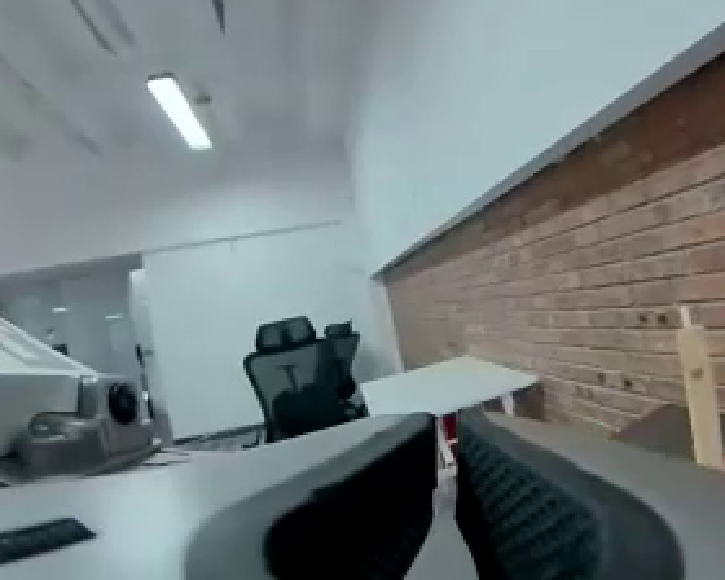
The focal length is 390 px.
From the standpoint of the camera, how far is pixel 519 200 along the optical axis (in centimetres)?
127.1

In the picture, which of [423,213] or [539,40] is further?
[423,213]

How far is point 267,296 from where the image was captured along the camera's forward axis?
4.445 meters

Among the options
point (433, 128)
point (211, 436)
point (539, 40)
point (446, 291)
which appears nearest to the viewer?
point (539, 40)

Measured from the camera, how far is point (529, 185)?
1.185m

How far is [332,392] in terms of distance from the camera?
2346 mm

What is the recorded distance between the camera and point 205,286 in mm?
4389

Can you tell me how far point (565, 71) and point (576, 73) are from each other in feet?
0.112

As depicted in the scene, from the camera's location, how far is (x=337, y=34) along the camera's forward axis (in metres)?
2.646

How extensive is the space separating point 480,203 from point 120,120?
13.052 ft

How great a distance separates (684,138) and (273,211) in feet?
14.057

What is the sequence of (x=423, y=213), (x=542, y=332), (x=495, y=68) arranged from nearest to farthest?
(x=495, y=68)
(x=542, y=332)
(x=423, y=213)

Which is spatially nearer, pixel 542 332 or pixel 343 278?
pixel 542 332

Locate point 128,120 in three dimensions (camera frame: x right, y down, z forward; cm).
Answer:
(-248.5, -163.2, 365.4)

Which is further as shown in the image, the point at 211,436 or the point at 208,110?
the point at 211,436

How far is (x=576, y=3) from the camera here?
59.0 centimetres

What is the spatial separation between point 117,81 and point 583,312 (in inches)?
152.81

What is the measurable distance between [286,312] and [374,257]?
1294 mm

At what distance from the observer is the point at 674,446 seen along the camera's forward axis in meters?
0.598

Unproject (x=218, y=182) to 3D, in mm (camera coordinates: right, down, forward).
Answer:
(-1693, -1192, 4426)

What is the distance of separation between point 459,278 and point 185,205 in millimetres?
3586

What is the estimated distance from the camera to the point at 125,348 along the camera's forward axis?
4612 mm

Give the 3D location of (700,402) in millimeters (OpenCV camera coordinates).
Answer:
(234, 92, 216)
